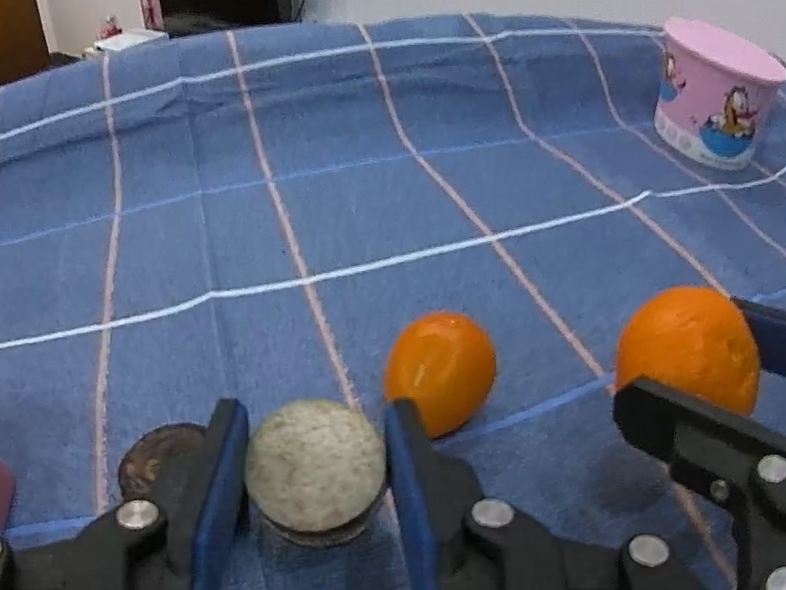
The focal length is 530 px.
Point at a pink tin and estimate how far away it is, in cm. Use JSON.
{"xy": [720, 83], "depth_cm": 24.9}
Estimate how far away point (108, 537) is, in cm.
7.1
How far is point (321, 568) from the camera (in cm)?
12.9
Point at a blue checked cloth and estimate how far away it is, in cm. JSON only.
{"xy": [103, 246], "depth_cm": 25.6}
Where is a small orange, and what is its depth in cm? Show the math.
Pixel: (442, 363)
Endpoints: (401, 334), (481, 405)
Apparent size = √((481 - 401)² + (405 - 334)²) = 107 px
Physical size ≈ 3.3 cm
Distance = focal length · physical size / apparent size = 530 · 3.3 / 107 = 16.3 cm
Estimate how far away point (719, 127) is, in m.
0.267
